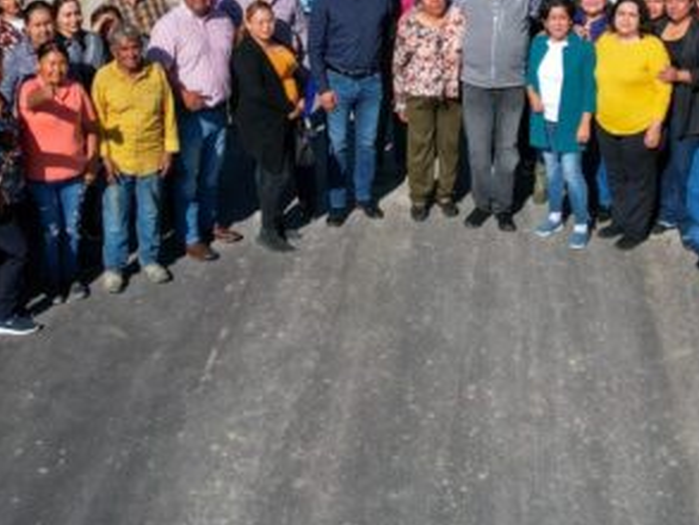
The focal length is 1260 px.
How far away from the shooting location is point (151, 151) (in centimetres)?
831

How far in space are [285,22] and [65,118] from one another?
1.96 meters

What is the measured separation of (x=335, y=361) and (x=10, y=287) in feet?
6.76

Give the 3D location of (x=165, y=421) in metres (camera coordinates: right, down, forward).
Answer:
(-0.98, 0.85, 6.99)

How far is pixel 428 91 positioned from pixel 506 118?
60 cm

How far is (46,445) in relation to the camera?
687 centimetres

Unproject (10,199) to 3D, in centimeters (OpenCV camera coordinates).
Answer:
(-201, -39, 770)

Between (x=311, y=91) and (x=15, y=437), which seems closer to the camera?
(x=15, y=437)

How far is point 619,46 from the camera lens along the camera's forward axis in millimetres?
8310

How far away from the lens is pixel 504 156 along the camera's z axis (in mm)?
9085

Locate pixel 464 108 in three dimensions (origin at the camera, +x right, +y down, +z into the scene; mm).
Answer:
(834, -1119, 9084)

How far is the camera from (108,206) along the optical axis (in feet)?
27.6

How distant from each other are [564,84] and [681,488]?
3.25 metres

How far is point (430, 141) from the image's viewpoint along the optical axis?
9270 millimetres

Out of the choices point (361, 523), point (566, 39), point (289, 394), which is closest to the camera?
point (361, 523)

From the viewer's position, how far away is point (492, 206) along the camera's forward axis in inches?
369

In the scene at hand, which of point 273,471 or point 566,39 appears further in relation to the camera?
point 566,39

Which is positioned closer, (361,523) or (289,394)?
(361,523)

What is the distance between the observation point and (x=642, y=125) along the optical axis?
847cm

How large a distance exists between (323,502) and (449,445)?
30.6 inches

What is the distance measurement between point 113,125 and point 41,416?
2.01 m

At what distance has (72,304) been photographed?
840cm

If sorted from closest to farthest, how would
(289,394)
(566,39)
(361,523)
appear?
(361,523)
(289,394)
(566,39)
